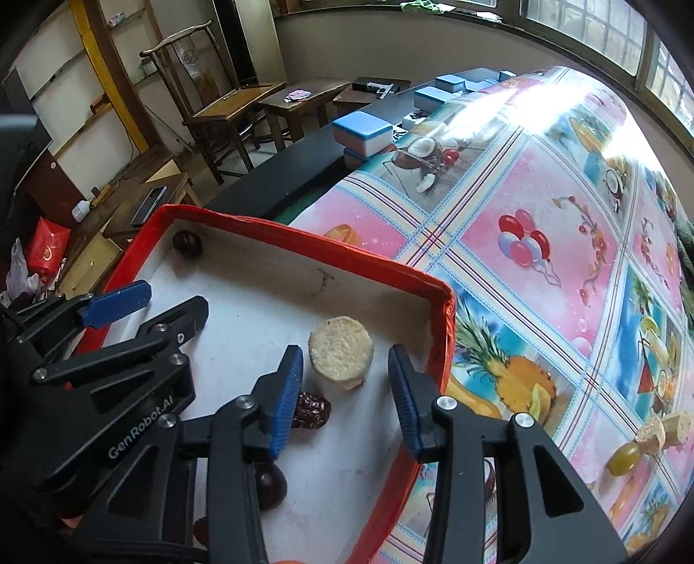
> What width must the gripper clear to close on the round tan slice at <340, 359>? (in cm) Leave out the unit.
3.0
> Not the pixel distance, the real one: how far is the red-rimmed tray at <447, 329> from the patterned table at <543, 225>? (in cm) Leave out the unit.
11.9
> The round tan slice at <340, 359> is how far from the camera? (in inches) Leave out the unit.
4.4
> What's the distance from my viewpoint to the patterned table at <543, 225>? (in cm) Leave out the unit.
14.6
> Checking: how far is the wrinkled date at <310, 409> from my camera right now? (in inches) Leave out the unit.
4.3
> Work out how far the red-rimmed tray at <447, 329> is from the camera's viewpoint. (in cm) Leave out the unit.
10.9
